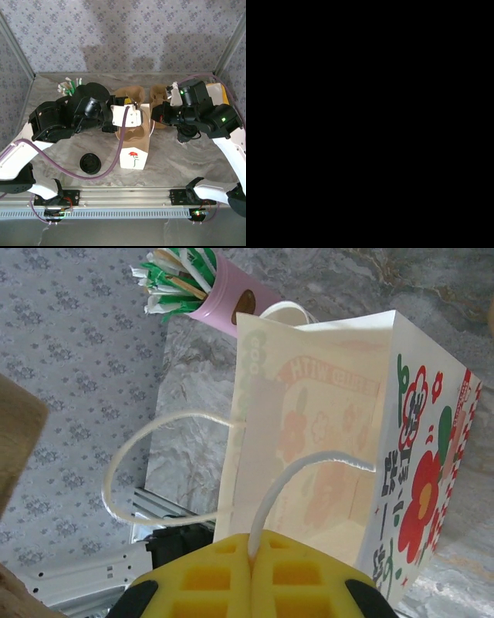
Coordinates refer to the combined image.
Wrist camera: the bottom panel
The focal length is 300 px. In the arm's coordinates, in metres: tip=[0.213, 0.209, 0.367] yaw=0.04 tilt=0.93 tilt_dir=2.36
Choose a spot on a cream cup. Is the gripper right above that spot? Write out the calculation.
Cream cup: pixel (285, 310)
Going straight down, the gripper lands at: (451, 502)
Offset right in the image ≈ -0.113 m
Offset up in the image ≈ 0.223 m
Image right, in the arm's axes = (cos(yaw), sin(yaw)) = (cos(0.04), sin(0.04)) = (0.999, 0.040)
Image up, in the arm's axes = (-sin(yaw), cos(yaw)) = (-0.040, 0.999)
Move = offset right · image right + offset up · image up = -0.113 · (0.999, 0.040) + 0.223 · (-0.040, 0.999) = (-0.122, 0.218) m
New position = tip + move = (0.213, 0.209) + (-0.122, 0.218) = (0.091, 0.427) m
Length of the move = √((-0.122)² + 0.218²) = 0.250 m
Lined up (within 0.02 m)? 0.250 ≥ 0.02, so no
